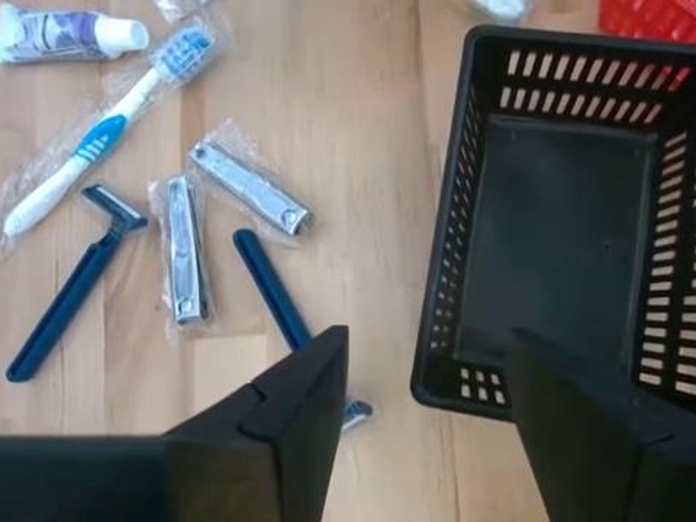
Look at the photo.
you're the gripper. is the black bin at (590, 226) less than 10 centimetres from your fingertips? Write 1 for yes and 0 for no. 0
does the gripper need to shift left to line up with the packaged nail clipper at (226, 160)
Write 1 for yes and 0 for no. 1
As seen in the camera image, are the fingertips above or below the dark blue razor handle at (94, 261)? Below.
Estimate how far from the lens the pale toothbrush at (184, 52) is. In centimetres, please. 25.4 centimetres.
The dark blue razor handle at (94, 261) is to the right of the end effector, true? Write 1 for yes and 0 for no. 0
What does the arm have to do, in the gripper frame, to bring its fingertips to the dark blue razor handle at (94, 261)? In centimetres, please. 17.1 centimetres left, 3.2 centimetres down and 14.0 centimetres forward.
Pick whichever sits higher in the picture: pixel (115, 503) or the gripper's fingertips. The gripper's fingertips.
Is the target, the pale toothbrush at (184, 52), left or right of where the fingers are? Left.
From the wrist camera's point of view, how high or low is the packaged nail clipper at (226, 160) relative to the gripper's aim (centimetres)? 1.9 centimetres up.
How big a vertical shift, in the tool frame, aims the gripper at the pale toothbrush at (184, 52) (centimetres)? 7.4 centimetres up.
